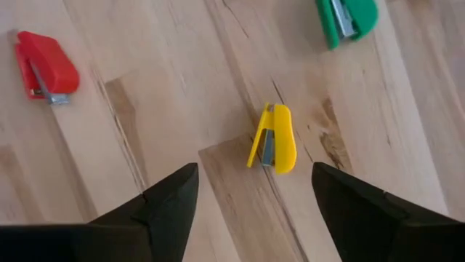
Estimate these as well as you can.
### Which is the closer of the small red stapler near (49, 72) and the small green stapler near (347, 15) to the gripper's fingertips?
small green stapler

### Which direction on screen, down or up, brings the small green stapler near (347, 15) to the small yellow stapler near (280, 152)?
down

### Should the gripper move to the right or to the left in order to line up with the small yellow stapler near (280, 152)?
right

